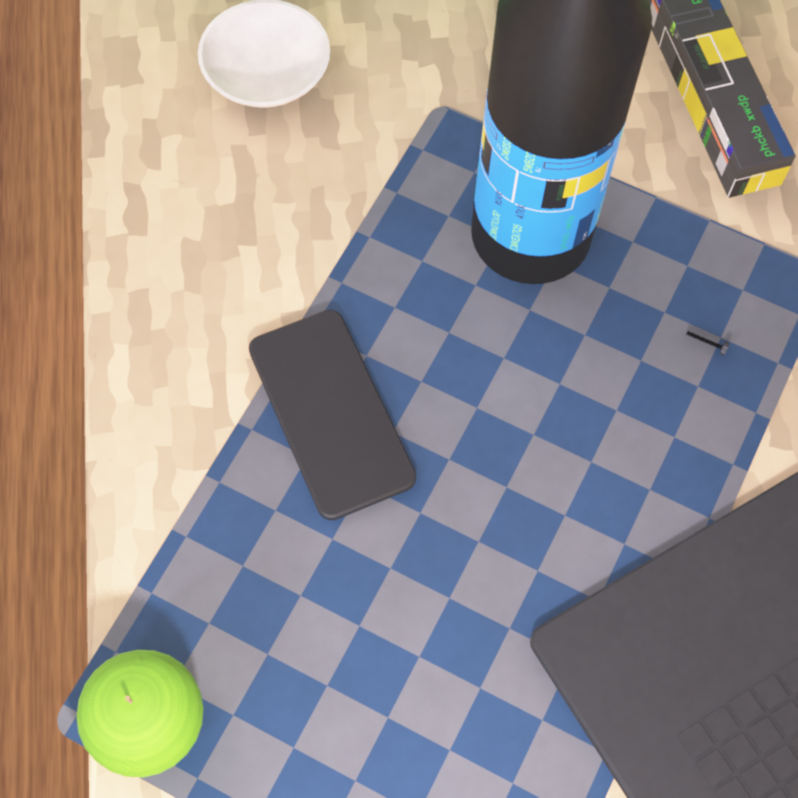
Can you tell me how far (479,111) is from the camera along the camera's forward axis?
1.00 m

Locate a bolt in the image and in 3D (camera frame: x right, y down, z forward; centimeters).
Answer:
(709, 341), at (21.6, -4.0, 91.2)

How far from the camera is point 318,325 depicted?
2.990 feet

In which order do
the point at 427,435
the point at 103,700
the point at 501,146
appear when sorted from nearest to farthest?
the point at 103,700
the point at 501,146
the point at 427,435

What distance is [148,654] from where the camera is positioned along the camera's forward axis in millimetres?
770

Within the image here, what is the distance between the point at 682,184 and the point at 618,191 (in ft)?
0.16

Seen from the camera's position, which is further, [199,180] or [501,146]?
[199,180]

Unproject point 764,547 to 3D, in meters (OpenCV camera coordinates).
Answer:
(0.235, 0.095, 0.846)

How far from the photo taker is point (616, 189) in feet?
3.18

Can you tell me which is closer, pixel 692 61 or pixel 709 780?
pixel 709 780

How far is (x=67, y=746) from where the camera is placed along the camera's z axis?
1.55m

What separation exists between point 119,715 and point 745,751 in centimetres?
37.2

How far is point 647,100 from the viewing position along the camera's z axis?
1004 mm

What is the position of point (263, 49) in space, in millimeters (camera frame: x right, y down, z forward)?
(-105, -271, 1015)

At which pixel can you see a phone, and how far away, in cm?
(332,415), 88.4 cm

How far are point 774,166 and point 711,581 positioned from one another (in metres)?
0.31

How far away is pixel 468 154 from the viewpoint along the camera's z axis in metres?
0.98

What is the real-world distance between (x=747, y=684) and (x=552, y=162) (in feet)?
1.12

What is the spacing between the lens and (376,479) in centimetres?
86.5
